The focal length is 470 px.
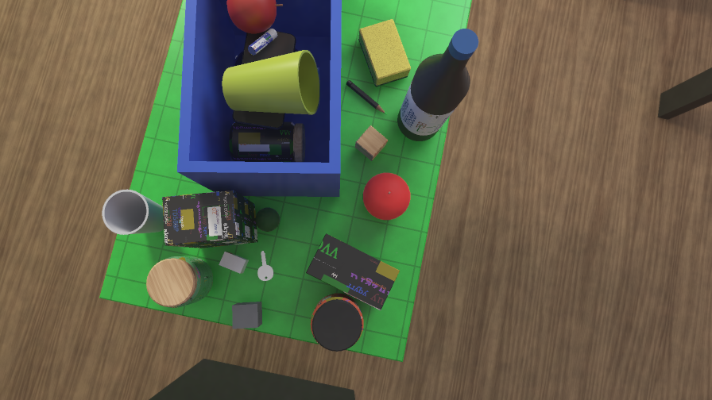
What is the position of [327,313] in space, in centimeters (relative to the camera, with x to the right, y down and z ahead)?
(-4.1, 16.5, 67.5)

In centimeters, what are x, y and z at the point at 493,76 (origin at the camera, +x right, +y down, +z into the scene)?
(52.4, -47.0, 177.4)

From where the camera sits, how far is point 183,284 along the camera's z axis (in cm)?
67.6

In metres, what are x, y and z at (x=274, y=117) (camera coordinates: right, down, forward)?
(-0.115, -0.116, 0.660)

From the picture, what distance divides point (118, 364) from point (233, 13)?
1.42 metres

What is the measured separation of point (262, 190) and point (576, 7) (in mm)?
1661

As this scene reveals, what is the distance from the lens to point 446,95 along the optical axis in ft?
2.00

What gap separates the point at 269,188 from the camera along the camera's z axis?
70.4 cm

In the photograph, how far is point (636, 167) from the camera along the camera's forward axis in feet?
5.74

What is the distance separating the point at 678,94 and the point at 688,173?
1.000 feet

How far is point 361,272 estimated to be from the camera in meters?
0.70

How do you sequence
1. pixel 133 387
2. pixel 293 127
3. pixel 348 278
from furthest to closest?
pixel 133 387 → pixel 293 127 → pixel 348 278

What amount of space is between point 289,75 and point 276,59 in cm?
3.6

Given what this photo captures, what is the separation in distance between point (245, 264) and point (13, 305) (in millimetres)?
1323

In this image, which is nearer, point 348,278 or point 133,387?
point 348,278

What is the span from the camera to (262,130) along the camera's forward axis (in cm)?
73.4

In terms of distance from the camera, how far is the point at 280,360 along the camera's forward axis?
1614 mm

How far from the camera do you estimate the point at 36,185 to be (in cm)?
165.6

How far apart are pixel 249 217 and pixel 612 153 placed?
1537 millimetres

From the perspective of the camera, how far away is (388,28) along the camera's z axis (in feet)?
2.62

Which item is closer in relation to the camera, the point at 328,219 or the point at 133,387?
the point at 328,219

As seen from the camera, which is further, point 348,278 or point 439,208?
point 439,208

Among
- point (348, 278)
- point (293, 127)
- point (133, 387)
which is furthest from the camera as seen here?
point (133, 387)
